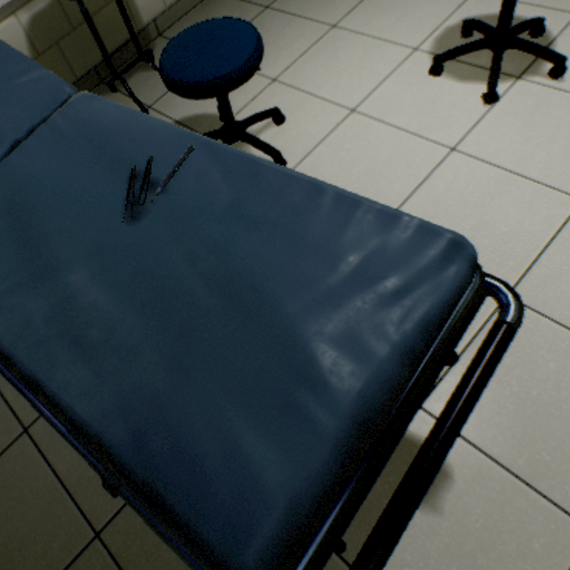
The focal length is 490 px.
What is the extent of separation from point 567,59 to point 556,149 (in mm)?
545

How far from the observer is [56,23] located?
2.47 meters

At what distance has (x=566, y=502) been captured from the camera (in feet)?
4.98

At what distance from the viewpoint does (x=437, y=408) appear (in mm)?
1675

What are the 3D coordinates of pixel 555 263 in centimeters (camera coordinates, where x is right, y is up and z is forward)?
(90, 8, 188)

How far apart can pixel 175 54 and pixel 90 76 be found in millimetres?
1192

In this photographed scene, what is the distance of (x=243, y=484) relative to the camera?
82 cm

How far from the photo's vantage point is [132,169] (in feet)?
3.98

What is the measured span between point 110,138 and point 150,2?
2051mm

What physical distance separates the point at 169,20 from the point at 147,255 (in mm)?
2544

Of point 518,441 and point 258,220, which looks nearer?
point 258,220

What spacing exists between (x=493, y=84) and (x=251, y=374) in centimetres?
189

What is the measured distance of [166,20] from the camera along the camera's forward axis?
9.80 feet

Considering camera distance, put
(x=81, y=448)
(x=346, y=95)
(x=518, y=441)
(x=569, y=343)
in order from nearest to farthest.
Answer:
(x=81, y=448) < (x=518, y=441) < (x=569, y=343) < (x=346, y=95)

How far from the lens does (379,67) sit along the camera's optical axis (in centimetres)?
253

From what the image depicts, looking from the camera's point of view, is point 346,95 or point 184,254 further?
point 346,95

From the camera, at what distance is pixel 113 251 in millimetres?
1117

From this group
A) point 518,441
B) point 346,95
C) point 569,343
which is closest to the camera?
point 518,441

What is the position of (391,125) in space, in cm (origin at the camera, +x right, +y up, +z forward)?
(46, 73, 232)

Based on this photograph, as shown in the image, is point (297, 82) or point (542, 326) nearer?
point (542, 326)

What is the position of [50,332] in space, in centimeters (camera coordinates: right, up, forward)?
(-52, -10, 102)

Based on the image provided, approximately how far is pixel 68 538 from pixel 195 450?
1.07m

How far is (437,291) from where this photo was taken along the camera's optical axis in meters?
0.96
